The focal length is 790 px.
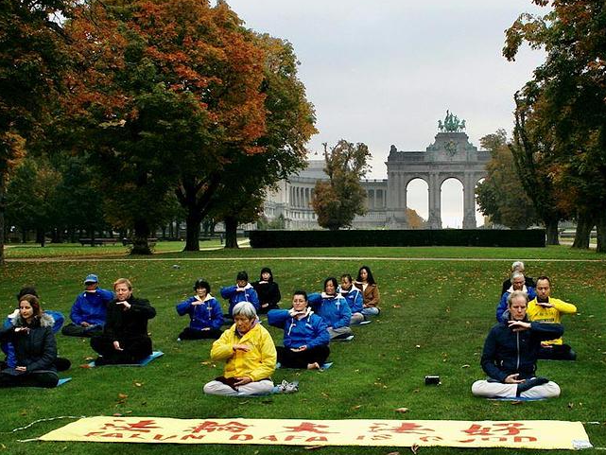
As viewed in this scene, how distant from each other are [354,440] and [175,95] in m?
31.6

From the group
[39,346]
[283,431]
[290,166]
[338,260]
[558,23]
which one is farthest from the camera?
[290,166]

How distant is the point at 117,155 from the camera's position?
42.4 meters

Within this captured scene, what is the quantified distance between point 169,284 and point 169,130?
44.1ft

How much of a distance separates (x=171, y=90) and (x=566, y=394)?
30.8 meters

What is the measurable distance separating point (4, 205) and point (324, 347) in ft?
99.3

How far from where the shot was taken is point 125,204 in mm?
41279

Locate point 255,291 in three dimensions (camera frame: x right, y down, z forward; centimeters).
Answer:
(-99, 135, 1669)

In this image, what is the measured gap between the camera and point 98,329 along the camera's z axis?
1543cm

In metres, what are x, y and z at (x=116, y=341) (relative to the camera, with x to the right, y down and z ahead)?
(-2.86, 1.76, 12.30)

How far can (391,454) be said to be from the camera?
719 cm

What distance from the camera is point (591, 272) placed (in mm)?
28657

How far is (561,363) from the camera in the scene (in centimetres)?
1170

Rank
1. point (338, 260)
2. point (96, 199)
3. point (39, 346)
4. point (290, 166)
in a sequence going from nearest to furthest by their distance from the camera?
point (39, 346), point (338, 260), point (290, 166), point (96, 199)

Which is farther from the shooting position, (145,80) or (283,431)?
(145,80)

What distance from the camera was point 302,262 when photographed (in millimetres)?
35312

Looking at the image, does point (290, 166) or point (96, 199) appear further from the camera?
point (96, 199)

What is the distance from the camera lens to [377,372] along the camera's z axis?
37.4 ft

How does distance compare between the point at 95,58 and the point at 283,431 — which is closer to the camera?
the point at 283,431

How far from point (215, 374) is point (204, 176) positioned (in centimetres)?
3970

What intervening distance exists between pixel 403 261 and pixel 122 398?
26.6 m

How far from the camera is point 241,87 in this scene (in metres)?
42.7

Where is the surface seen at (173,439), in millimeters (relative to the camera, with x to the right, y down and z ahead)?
(-1269, 2078, 7824)
